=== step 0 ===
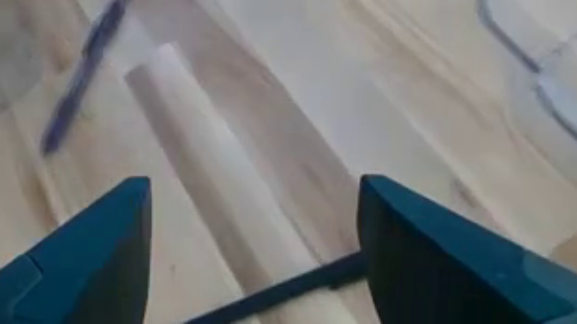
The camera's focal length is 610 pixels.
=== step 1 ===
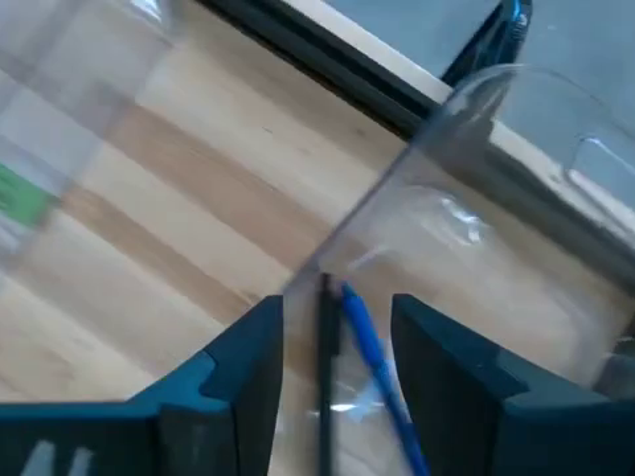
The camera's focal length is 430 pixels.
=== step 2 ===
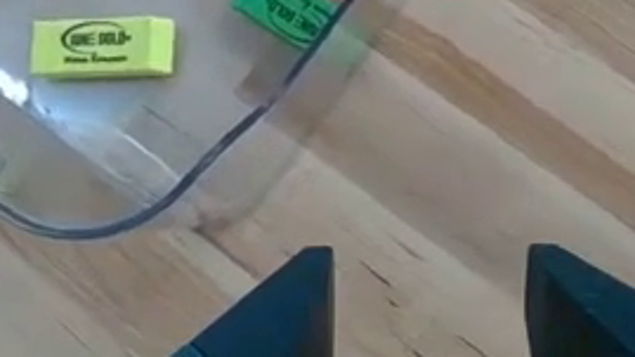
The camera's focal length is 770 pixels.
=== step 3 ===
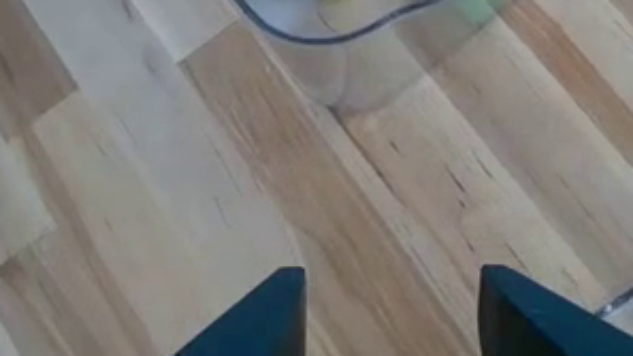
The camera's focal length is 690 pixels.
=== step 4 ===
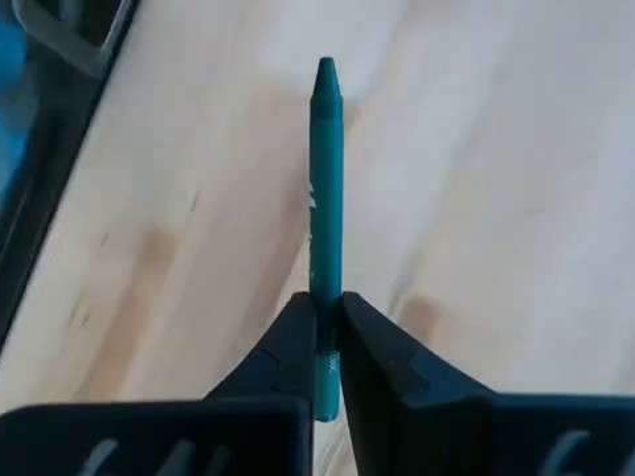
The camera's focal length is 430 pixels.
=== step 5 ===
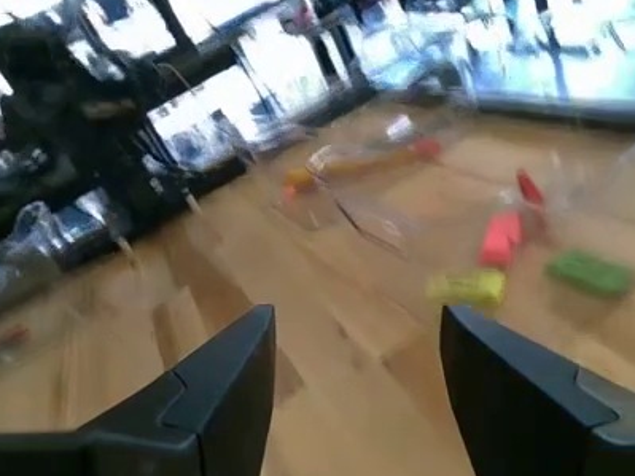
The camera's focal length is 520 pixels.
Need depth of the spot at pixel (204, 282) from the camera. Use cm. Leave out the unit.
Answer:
51.0
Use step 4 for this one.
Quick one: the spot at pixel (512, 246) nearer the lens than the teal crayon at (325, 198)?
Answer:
Nope.
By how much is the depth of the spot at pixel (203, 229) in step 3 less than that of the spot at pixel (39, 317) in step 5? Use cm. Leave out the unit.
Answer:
29.9
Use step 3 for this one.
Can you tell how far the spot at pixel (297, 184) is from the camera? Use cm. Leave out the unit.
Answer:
31.3
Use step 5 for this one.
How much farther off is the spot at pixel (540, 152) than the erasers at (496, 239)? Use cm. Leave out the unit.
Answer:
8.6
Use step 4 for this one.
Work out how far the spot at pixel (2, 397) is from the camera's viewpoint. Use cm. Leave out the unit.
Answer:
16.5
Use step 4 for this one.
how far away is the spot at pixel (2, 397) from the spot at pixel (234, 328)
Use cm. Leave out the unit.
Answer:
10.2
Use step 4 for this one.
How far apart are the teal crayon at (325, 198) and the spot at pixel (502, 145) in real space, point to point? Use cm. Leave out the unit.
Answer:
9.2
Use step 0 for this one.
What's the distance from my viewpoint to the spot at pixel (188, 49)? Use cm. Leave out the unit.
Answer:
41.5
